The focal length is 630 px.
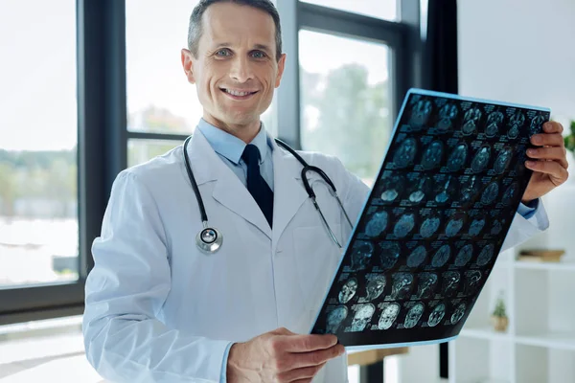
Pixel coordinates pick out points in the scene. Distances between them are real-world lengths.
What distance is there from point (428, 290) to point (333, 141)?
244 centimetres

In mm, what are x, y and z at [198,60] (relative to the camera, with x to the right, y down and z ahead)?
(-159, -235, 1136)

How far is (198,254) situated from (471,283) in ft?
1.39

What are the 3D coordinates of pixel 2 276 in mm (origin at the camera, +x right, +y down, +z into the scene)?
(-986, 293, 2186)

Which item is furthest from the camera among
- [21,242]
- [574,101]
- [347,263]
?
[574,101]

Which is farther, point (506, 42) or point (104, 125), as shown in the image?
point (506, 42)

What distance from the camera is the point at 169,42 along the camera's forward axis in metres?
2.59

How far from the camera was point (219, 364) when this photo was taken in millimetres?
813

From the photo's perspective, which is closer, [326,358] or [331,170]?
[326,358]

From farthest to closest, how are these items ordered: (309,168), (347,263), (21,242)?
1. (21,242)
2. (309,168)
3. (347,263)

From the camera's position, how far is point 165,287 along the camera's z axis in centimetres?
96

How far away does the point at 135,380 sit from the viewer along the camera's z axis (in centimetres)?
88

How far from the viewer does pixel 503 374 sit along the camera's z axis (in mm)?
3178

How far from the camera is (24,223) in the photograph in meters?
2.24

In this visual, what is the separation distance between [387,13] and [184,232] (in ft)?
9.44

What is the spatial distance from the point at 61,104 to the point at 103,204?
0.40 metres

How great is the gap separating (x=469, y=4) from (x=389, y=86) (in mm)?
602

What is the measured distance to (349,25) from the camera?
331cm

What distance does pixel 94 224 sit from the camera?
2367 millimetres

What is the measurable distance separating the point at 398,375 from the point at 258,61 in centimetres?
271

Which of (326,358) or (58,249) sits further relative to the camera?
(58,249)

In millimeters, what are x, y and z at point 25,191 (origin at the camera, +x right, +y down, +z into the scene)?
(-929, -2, 2238)

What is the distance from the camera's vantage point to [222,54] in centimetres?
111
